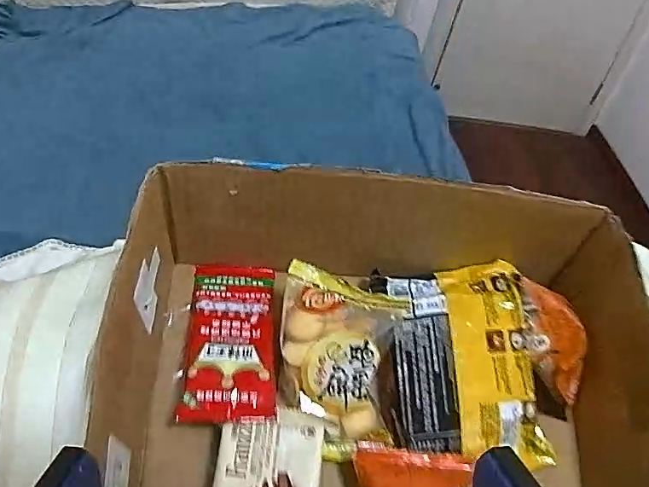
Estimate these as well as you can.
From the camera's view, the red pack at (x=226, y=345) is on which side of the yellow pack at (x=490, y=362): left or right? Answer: left
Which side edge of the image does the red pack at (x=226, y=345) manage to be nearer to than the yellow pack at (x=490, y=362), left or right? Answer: left
